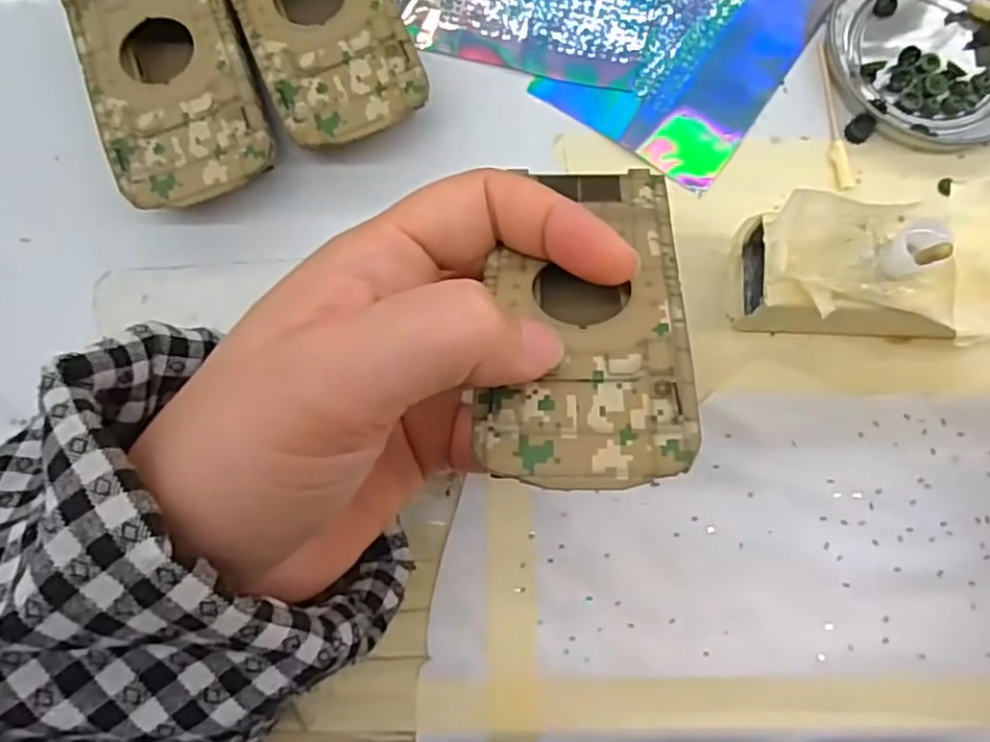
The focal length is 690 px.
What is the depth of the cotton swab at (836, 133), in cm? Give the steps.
Opposite edges: (822, 53), (855, 186)
True size ≈ 4.9 cm
Size in pixels = √((855 − 822)² + (186 − 53)²) = 137 px
Depth = focal length × true size / size in pixels = 690 × 4.9 / 137 = 24.7 cm
